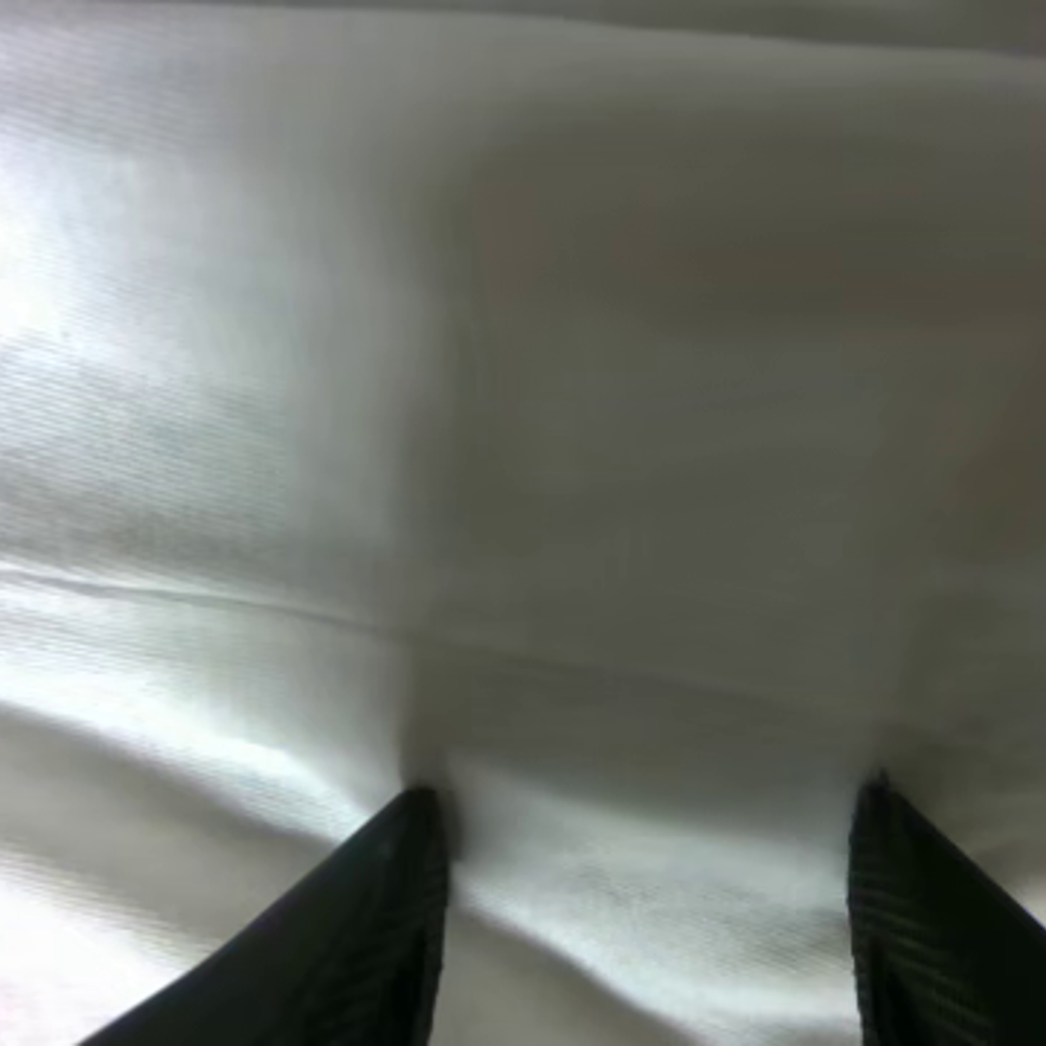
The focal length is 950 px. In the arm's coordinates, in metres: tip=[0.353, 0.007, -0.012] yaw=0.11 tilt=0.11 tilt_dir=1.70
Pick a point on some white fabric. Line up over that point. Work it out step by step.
White fabric: pixel (620, 425)
Going straight down, the gripper lands at: (646, 847)
Gap right in the image ≈ -0.002 m
Gap up in the image ≈ 0.045 m
Image right, in the arm's axes = (cos(yaw), sin(yaw)) = (cos(0.11), sin(0.11)) = (0.994, 0.110)
Image up, in the arm's axes = (-sin(yaw), cos(yaw)) = (-0.110, 0.994)
Move = gap right × image right + gap up × image up = -0.002 × (0.994, 0.110) + 0.045 × (-0.110, 0.994) = (-0.007, 0.045) m
Target = tip + move = (0.353, 0.007) + (-0.007, 0.045) = (0.346, 0.052) m
Distance to move = √((-0.007)² + 0.045²) = 0.046 m
Already lined up (within 0.02 m)? 0.046 ≥ 0.02, so no
